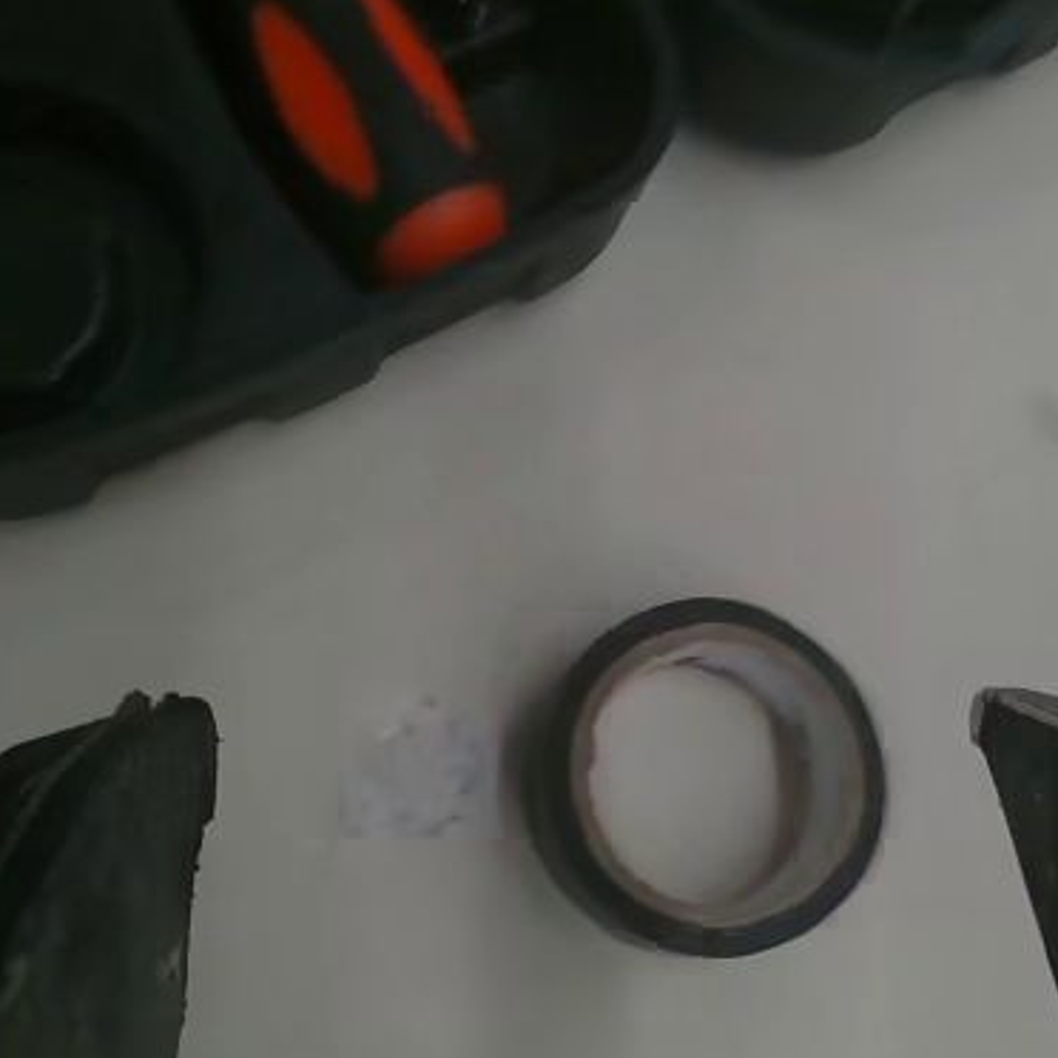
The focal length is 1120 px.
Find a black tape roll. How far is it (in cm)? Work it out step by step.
Pixel: (834, 780)
Edge pixels: (571, 670), (845, 897)
Size in pixels = √((845 - 571)² + (897 - 670)²) = 356 px
Actual size ≈ 5.1 cm
Distance from the camera = focal length × actual size / size in pixels = 1120 × 5.1 / 356 = 16.0 cm
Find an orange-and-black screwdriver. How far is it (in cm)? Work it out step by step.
Pixel: (371, 115)
Edge pixels: (277, 118), (428, 44)
Size in pixels = √((428 - 277)² + (118 - 44)²) = 168 px
Actual size ≈ 2.6 cm
Distance from the camera = focal length × actual size / size in pixels = 1120 × 2.6 / 168 = 17.3 cm
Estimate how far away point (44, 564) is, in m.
0.167
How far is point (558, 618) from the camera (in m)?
0.176
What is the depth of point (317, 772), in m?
0.165
